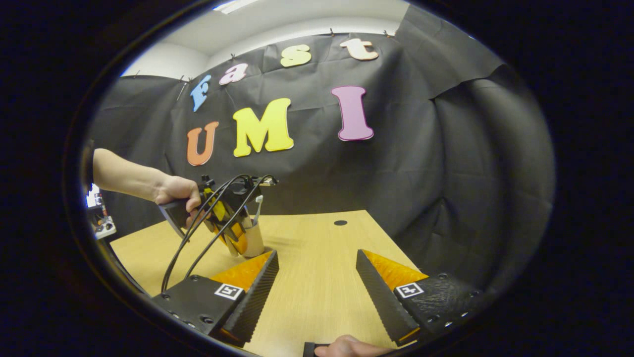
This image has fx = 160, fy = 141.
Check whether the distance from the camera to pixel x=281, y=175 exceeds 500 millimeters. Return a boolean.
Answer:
true
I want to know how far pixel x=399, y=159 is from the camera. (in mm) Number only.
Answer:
631
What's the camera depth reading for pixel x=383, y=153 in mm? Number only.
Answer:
645
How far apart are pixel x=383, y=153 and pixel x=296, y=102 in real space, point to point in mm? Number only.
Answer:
501
